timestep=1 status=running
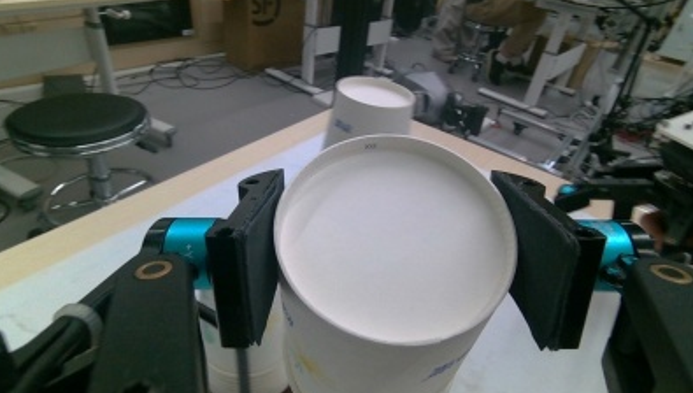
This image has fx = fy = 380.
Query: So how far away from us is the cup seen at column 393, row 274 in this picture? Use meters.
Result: 0.083
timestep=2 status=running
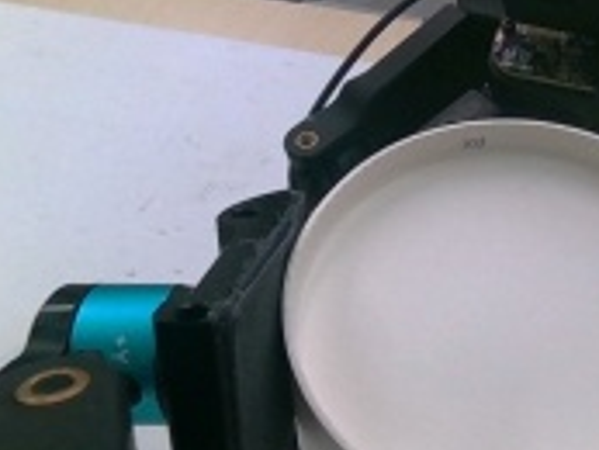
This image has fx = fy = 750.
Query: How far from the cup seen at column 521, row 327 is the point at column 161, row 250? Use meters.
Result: 0.281
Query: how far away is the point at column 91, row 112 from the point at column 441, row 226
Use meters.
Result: 0.379
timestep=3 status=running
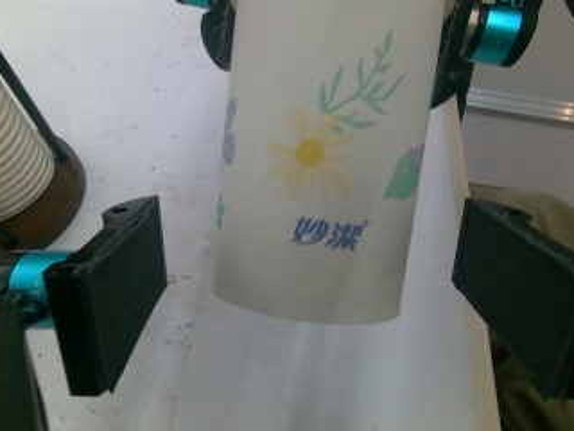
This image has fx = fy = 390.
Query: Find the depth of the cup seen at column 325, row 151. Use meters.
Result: 0.085
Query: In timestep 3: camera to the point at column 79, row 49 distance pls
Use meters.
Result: 0.336
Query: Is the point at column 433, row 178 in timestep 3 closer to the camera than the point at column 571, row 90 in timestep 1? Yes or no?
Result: yes
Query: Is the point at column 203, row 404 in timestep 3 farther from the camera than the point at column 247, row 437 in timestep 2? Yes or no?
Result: yes
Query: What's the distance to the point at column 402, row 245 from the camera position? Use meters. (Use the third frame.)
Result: 0.095
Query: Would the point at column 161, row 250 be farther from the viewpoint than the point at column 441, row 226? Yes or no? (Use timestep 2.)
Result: yes
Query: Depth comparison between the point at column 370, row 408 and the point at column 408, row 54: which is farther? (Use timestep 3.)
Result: point at column 370, row 408
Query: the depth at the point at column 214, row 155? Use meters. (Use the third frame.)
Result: 0.270
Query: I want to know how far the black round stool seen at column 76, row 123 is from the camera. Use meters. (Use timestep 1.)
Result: 0.957
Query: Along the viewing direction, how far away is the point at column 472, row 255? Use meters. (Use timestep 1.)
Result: 0.086
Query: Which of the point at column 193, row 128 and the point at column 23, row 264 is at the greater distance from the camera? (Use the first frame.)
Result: point at column 193, row 128
